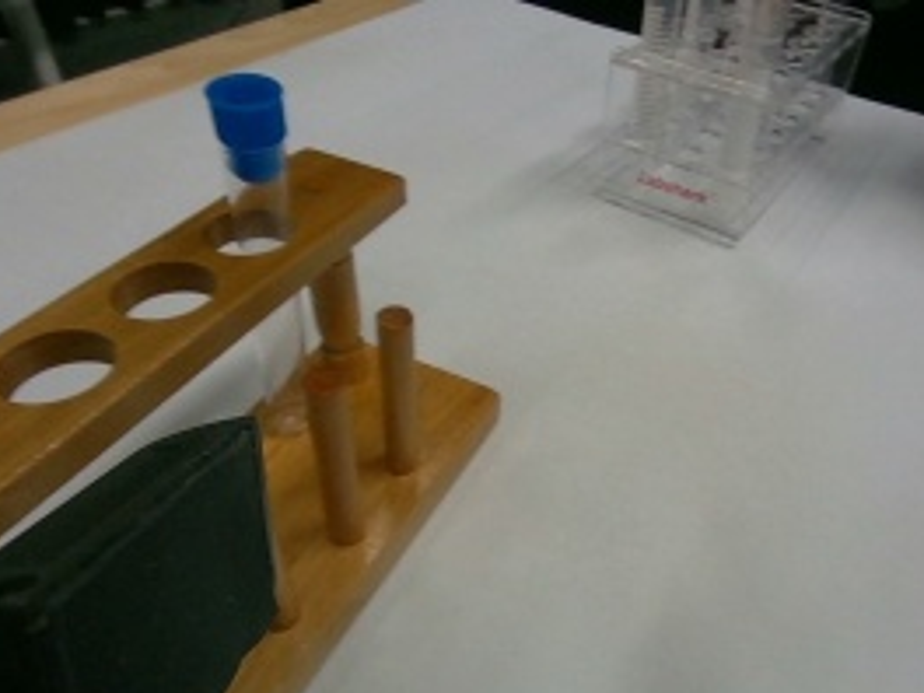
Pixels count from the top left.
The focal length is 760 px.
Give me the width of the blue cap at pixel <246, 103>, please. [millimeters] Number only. 14
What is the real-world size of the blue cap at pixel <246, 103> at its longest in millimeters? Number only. 23
